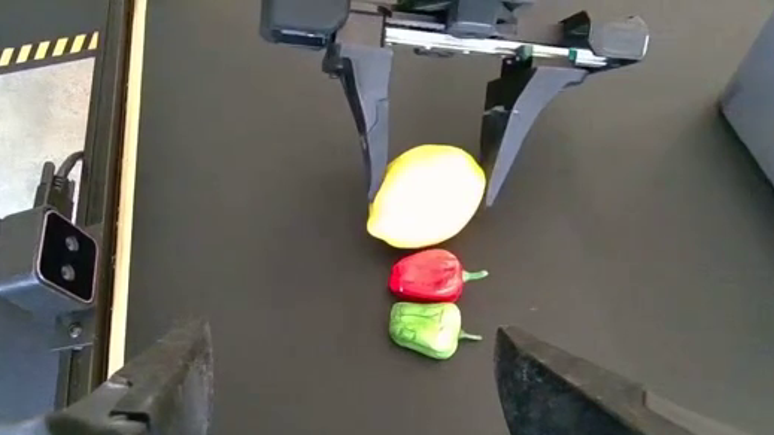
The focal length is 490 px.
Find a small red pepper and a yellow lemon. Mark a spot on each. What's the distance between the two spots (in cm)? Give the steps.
Small red pepper: pixel (427, 277), depth ≈ 25.4 cm
Yellow lemon: pixel (424, 207), depth ≈ 25.4 cm
Difference across the image ≈ 3.7 cm
Depth difference = 25.4 - 25.4 = 0.0 cm
Total distance = √(difference across the image² + depth difference²) = √(3.7² + 0.0²) = 3.7 cm
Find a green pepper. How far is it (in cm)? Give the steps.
Location: (427, 332)
Edges: (389, 331), (463, 331)
Size in pixels = 463 - 389 = 74 px
Physical size ≈ 3.7 cm
Depth = focal length × physical size / size in pixels = 490 × 3.7 / 74 = 24.5 cm
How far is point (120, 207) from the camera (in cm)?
32.4
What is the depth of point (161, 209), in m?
0.317
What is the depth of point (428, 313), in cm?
24.8
